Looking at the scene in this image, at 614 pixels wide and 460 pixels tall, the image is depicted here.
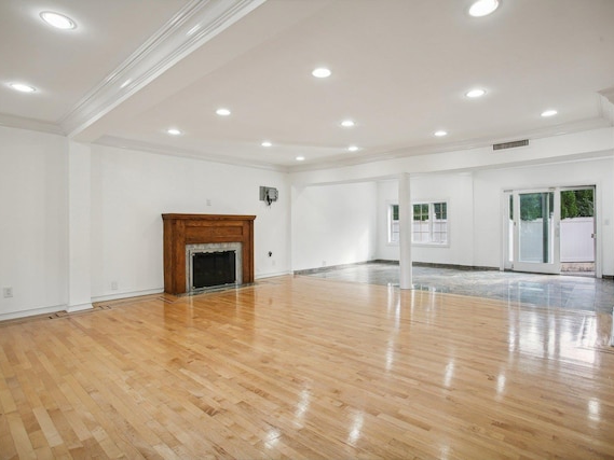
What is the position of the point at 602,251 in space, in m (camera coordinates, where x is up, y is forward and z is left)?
(-0.46, 7.27, -6.35)

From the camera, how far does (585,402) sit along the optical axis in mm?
2278

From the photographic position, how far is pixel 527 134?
502 cm

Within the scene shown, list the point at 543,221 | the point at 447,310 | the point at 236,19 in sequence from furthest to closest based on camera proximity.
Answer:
the point at 543,221
the point at 447,310
the point at 236,19

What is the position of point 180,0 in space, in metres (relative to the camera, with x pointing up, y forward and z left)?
(1.42, 2.15, 0.78)

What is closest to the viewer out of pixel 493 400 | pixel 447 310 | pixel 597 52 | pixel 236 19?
pixel 236 19

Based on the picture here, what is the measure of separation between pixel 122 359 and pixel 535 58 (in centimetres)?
445

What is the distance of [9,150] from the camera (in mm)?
4606

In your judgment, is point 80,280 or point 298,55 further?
point 80,280

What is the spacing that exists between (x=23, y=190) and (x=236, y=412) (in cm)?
447

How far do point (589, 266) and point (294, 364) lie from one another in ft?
30.7

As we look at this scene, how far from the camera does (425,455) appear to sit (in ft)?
5.83

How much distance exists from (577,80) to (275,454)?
13.4ft

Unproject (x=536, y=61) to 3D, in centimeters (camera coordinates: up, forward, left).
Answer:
(144, 291, -196)

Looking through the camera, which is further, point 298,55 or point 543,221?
point 543,221

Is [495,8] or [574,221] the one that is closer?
[495,8]

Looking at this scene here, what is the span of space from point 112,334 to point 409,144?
5229mm

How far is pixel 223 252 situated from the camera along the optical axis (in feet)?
22.6

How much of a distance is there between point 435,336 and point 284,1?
335 cm

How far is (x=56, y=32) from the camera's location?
253 centimetres

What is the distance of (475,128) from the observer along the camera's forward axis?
4947 mm

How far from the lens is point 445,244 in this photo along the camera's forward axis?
9629 millimetres

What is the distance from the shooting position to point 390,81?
10.9 feet
